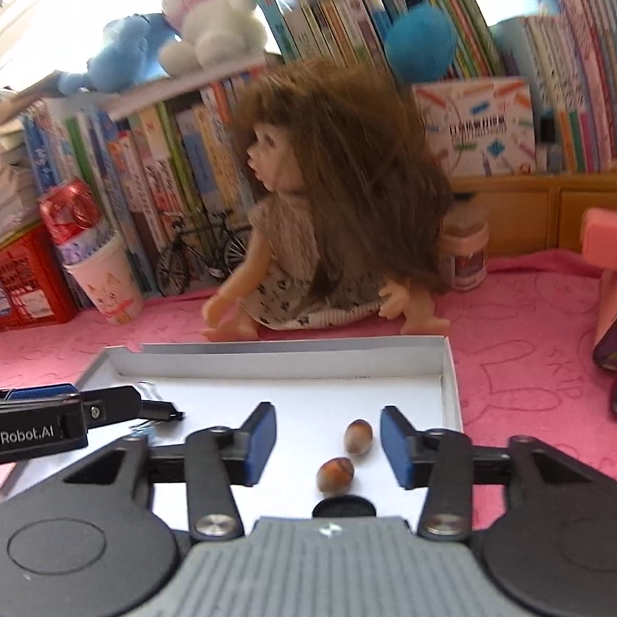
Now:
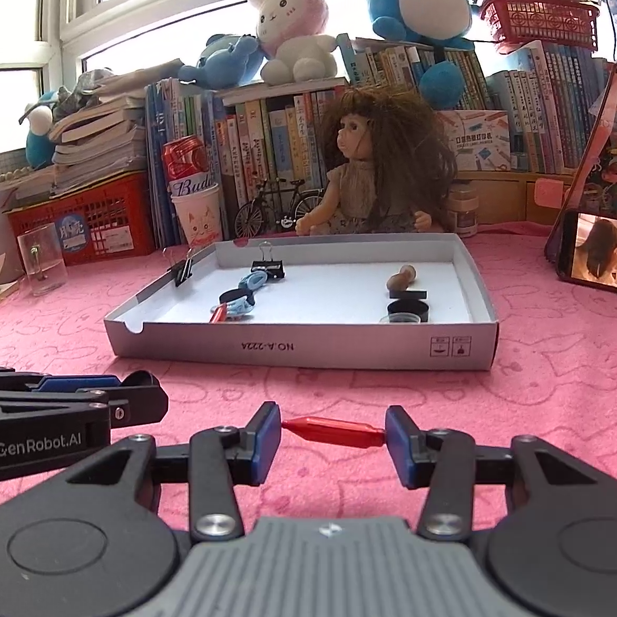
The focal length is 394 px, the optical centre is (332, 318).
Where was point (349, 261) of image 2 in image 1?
[279, 378]
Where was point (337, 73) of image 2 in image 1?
[265, 42]
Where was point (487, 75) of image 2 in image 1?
[492, 22]
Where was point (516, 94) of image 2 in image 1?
[540, 52]
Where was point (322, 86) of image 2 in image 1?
[234, 71]
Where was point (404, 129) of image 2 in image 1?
[350, 145]
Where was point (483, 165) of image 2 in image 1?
[495, 166]
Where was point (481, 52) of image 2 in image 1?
out of view
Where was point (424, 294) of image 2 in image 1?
hidden
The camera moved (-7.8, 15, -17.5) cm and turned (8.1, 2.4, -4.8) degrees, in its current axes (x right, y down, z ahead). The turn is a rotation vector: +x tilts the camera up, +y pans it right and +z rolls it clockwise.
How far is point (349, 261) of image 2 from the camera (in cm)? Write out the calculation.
Same point in image 1: (279, 378)
Lens distortion: small
Without the rotation = (279, 378) rotated by (-8.1, -2.4, 4.8) degrees = (253, 432)
Disparity in y = 432 - 261 = 171 px
Pixels from centre = 432 - 318 = 114 px
Depth = (focal length * move down - pixels from centre * move ahead) / disparity = (394 * 15 - 114 * (-17.5)) / 171 = (5910 - (-1995)) / 171 = 7905 / 171 = 46.2 cm
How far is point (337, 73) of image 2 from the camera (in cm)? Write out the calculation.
Same point in image 1: (265, 42)
Lens distortion: too large to triangulate
Depth ≈ 57.7 cm
